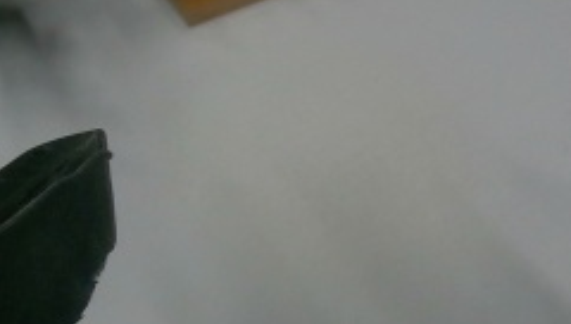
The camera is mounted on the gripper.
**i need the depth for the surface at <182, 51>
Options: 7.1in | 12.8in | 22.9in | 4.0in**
12.8in

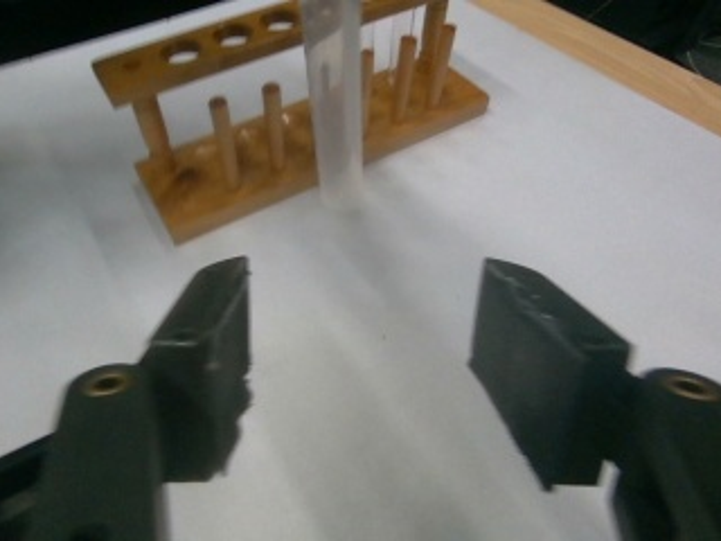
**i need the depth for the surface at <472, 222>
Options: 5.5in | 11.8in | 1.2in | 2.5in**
11.8in

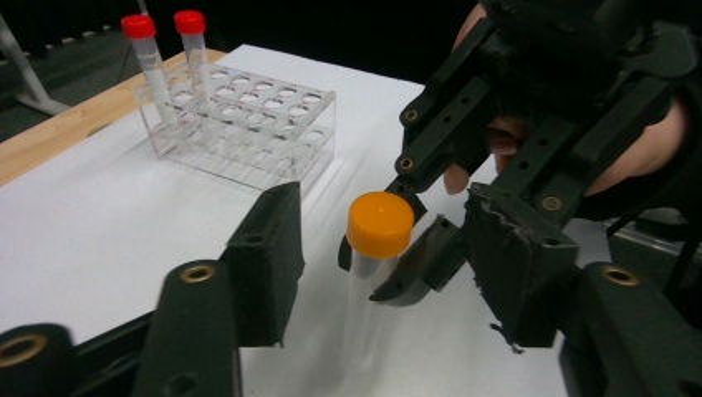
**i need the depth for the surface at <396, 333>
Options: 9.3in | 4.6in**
9.3in

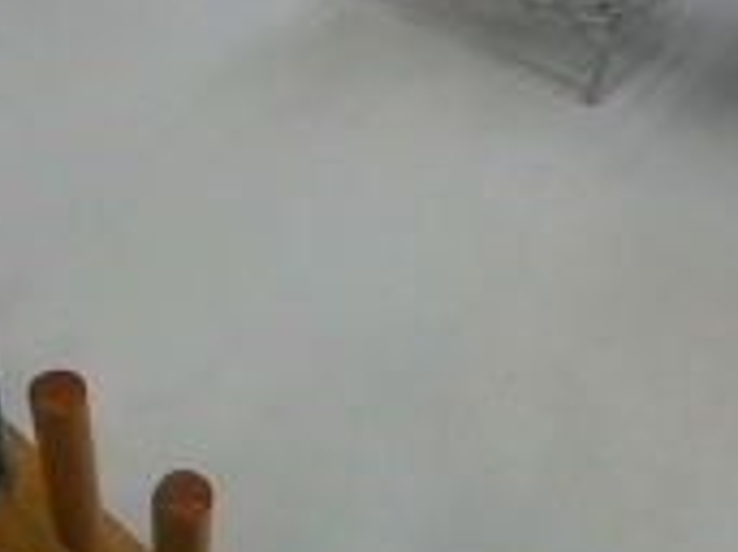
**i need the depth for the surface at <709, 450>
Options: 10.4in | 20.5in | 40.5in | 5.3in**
10.4in

